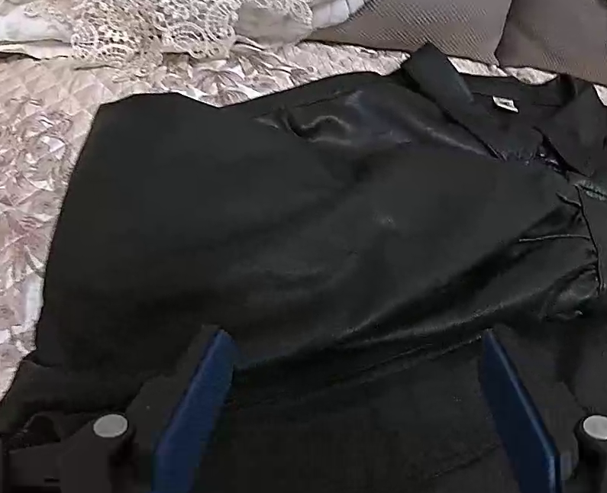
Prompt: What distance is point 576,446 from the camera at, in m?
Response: 0.066

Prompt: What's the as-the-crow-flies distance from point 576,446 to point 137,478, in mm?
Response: 76

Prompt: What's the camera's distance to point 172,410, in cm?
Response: 8.5

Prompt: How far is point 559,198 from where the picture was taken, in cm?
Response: 24.9

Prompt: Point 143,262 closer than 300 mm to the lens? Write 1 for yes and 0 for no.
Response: 1

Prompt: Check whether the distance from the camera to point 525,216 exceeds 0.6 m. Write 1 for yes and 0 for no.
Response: 0

